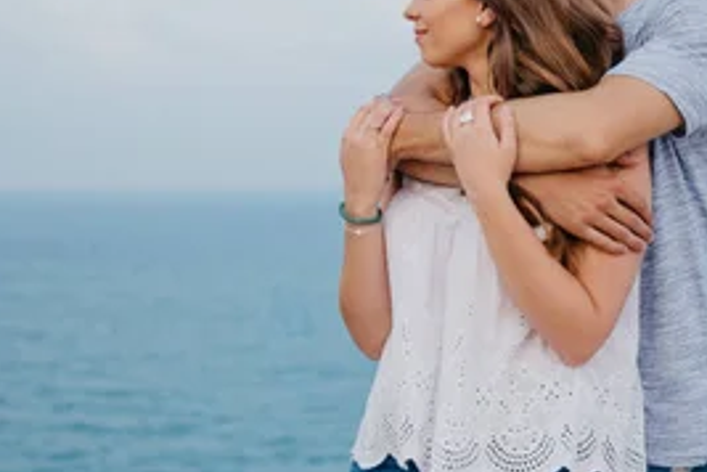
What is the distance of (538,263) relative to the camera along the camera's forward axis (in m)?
2.19

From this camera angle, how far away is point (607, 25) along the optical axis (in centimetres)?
239

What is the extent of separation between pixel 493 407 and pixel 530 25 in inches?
25.6

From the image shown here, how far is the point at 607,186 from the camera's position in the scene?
2294 mm

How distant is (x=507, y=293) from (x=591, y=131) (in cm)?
31

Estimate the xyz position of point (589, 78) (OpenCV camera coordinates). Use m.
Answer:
(0.41, -0.28, 2.41)

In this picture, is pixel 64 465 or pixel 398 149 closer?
pixel 398 149

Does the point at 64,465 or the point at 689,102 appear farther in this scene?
the point at 64,465

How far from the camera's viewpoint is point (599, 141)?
7.28 feet

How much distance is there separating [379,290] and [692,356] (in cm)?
58

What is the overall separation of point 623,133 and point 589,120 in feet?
0.22

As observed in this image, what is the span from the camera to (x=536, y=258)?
219 centimetres

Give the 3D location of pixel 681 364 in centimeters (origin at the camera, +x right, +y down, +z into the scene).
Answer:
(59, 23, 249)

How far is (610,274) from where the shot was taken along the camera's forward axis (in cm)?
227

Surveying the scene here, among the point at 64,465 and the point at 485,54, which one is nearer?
the point at 485,54

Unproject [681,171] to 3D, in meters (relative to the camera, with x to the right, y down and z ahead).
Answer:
(0.60, -0.12, 2.53)

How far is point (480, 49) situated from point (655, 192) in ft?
1.37

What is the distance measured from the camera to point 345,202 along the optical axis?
242cm

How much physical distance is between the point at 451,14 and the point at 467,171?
31 cm

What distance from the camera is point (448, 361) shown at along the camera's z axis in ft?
7.60

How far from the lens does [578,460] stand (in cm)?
224
